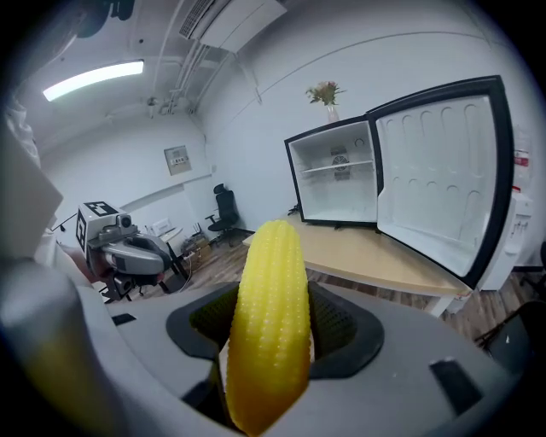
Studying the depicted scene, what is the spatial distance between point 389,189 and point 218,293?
51.6 cm

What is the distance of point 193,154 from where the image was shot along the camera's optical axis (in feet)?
7.503

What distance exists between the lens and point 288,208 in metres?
1.735

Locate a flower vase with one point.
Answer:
[328,96]

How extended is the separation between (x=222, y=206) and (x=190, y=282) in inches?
62.29

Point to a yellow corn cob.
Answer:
[270,321]

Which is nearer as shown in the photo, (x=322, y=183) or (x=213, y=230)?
(x=322, y=183)

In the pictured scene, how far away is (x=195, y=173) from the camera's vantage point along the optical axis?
2381 mm

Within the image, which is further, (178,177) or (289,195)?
(178,177)

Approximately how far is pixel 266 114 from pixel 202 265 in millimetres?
2434

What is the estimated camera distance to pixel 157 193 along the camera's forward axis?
188.8 centimetres

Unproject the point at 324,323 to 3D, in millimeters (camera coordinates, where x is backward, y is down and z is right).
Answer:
(-64, 64, 31)

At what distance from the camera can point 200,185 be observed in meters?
2.488

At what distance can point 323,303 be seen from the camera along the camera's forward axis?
0.067 meters

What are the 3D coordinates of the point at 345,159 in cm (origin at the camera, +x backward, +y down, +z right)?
(-61.3, -33.4, 39.6)

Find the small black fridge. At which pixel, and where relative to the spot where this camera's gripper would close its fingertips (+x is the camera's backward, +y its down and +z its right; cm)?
[335,183], offset (-60.4, -27.4, 37.8)

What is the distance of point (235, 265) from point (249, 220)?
0.982m

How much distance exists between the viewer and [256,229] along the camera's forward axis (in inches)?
97.76

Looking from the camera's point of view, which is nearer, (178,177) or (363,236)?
(363,236)

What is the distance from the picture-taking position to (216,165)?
2.471m
